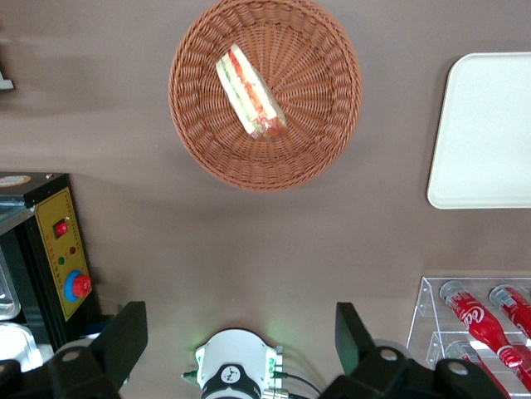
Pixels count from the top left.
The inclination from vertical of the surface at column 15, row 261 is 89°.
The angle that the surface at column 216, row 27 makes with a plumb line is 29°.
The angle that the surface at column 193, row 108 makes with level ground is 56°.
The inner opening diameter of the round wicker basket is 27.5cm.
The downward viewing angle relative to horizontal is 69°.
